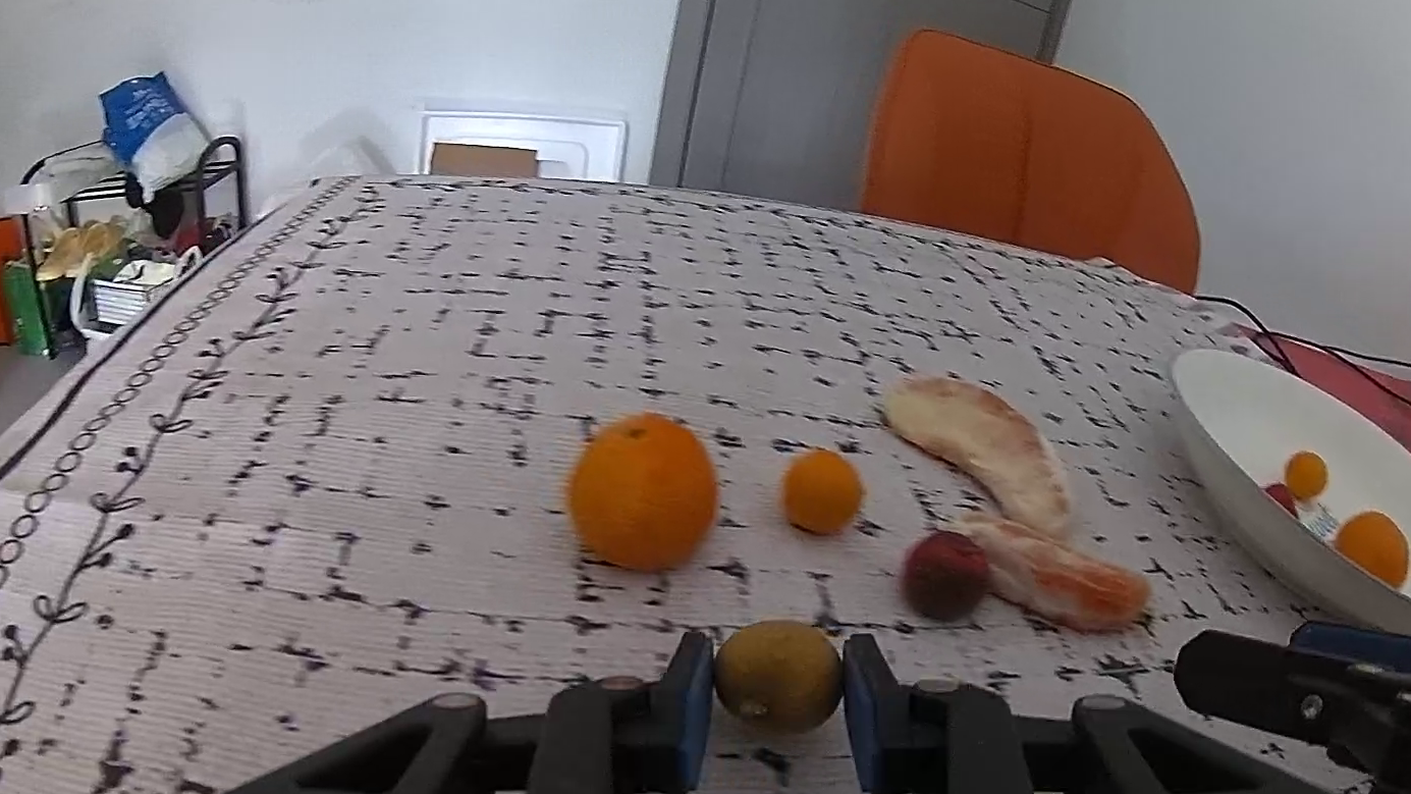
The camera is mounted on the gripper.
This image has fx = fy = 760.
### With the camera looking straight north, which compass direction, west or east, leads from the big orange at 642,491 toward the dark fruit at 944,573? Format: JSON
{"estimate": "east"}

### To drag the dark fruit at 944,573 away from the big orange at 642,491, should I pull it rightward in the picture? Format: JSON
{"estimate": "yes"}

